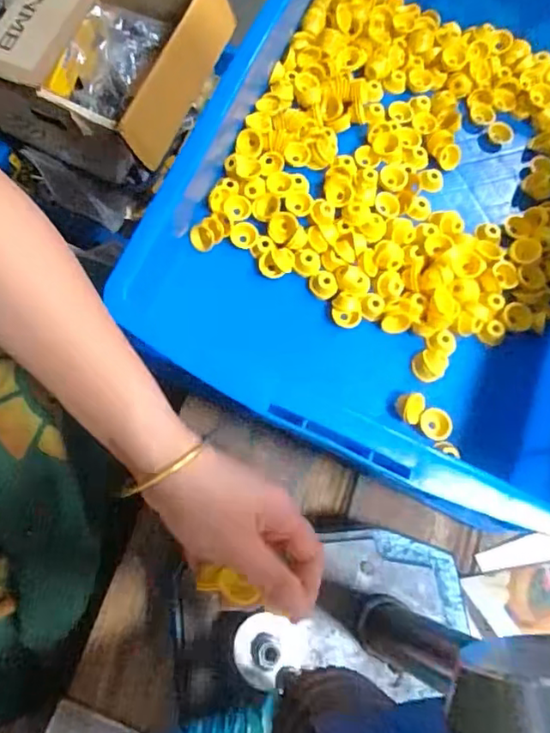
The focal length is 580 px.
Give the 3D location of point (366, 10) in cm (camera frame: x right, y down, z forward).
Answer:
(9.4, -36.6, 57.4)

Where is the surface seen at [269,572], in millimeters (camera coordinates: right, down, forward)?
(-5, 110, 335)

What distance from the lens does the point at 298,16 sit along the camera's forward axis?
0.545 metres

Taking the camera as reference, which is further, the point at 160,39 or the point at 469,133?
the point at 160,39

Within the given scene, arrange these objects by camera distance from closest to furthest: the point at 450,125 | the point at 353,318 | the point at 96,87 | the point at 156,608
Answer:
the point at 156,608 → the point at 353,318 → the point at 450,125 → the point at 96,87

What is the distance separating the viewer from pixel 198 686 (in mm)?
399

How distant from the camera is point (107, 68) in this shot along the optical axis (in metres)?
0.843

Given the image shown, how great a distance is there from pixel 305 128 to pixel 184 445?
341mm

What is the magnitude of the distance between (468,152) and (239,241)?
9.76 inches

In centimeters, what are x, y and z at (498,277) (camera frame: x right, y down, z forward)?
(19.2, -8.1, 53.3)

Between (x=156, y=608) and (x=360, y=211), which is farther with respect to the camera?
(x=360, y=211)

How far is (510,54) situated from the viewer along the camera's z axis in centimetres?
58.4

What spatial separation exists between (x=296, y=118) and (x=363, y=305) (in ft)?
0.612

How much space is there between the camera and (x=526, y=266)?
534 millimetres

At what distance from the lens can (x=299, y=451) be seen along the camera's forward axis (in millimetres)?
485

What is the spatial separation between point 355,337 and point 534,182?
235 millimetres

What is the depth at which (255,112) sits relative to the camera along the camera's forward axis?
1.702ft

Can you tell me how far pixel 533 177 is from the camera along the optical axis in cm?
56.7

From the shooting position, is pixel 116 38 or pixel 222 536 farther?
pixel 116 38

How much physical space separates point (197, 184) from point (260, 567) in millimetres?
317

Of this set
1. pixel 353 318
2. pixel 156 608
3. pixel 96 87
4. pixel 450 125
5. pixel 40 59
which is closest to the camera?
pixel 156 608

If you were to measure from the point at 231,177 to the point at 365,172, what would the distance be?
0.126m

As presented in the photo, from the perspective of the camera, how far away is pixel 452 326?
516mm
